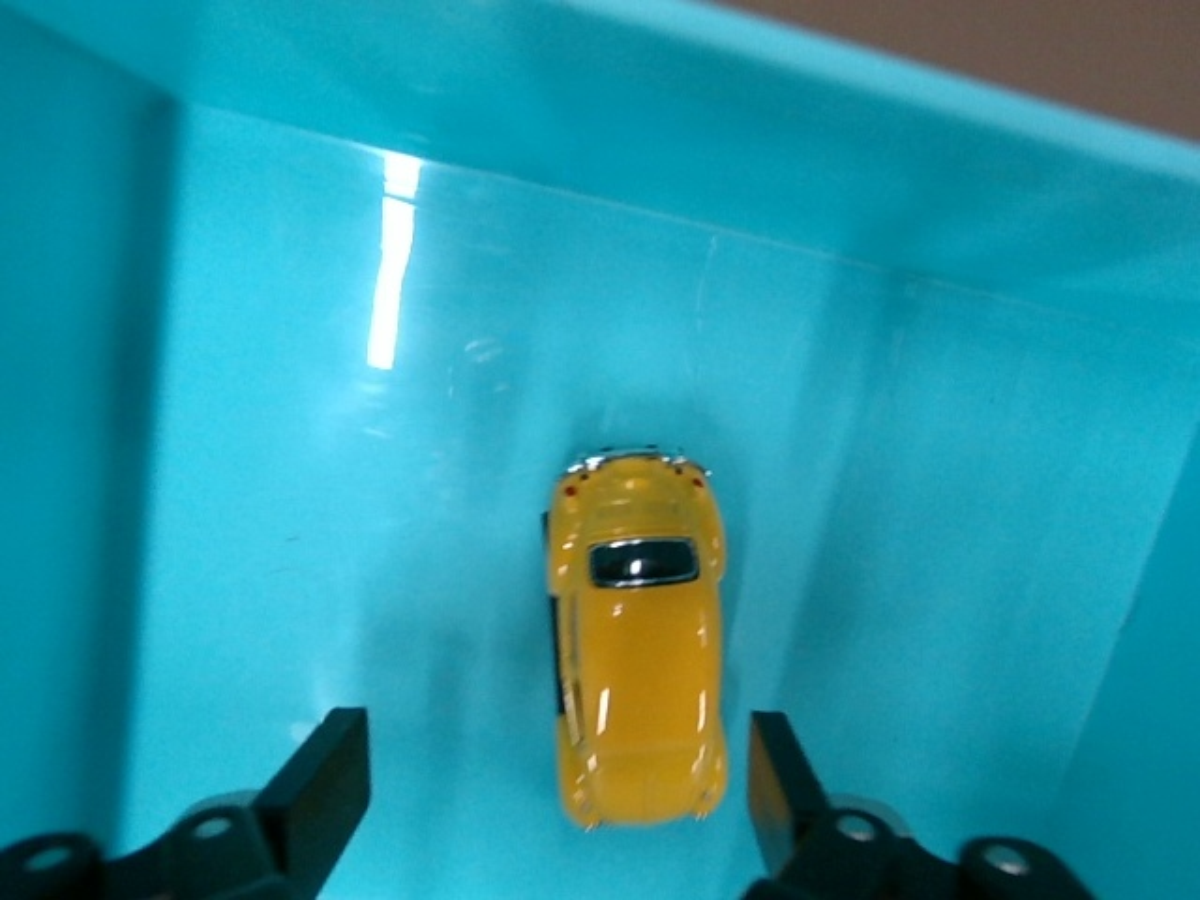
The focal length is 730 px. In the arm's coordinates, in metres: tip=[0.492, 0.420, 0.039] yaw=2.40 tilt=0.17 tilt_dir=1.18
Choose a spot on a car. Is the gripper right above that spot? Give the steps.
Car: pixel (636, 664)
Spot straight below the gripper: (560, 718)
Offset right in the image ≈ 0.017 m
Offset up in the image ≈ 0.016 m
Image right, in the arm's axes = (cos(yaw), sin(yaw)) = (cos(2.40), sin(2.40)) = (-0.737, 0.675)
Image up, in the arm's axes = (-sin(yaw), cos(yaw)) = (-0.675, -0.737)
Move = offset right · image right + offset up · image up = 0.017 · (-0.737, 0.675) + 0.016 · (-0.675, -0.737) = (-0.023, 0.000) m
New position = tip + move = (0.492, 0.420) + (-0.023, 0.000) = (0.469, 0.420) m
Length of the move = √((-0.023)² + 0.000²) = 0.023 m
Lined up (within 0.02 m)? 0.023 ≥ 0.02, so no
